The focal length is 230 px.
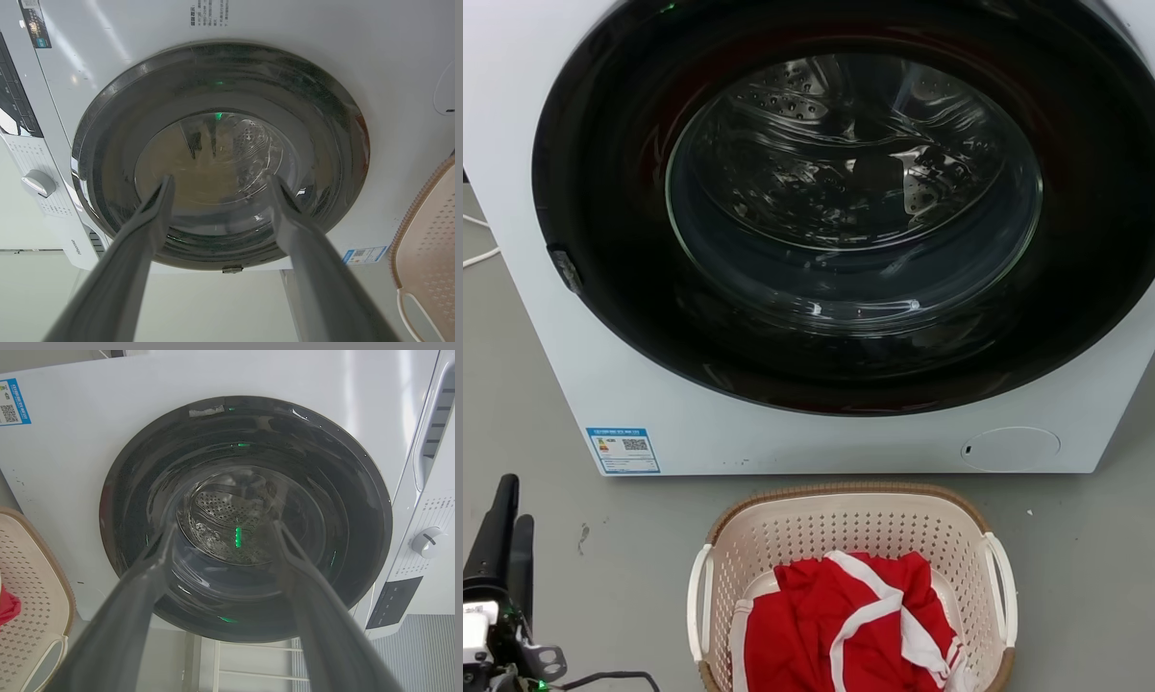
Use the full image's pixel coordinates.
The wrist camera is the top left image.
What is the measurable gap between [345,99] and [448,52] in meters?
0.17

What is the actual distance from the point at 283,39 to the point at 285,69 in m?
0.04

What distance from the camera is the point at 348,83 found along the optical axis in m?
0.34

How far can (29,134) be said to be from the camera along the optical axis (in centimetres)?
38.3

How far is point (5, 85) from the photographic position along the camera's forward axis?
0.34m

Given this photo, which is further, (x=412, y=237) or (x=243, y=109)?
(x=412, y=237)

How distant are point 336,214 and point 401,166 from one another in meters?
0.15

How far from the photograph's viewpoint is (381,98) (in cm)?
36.4

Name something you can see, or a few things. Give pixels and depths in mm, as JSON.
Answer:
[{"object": "basket", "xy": [437, 229], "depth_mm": 417}]

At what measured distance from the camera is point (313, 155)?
38.1 centimetres

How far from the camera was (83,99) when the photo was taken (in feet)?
1.10

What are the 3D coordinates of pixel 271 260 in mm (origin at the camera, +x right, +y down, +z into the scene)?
(100, 204, 539)

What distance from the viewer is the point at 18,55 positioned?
0.31 metres

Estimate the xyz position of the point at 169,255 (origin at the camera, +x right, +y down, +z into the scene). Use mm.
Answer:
(-124, 181, 496)

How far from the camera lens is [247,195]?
20.48 inches

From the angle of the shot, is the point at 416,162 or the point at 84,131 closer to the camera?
the point at 84,131

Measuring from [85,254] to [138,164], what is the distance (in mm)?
329

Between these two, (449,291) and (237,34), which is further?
(449,291)
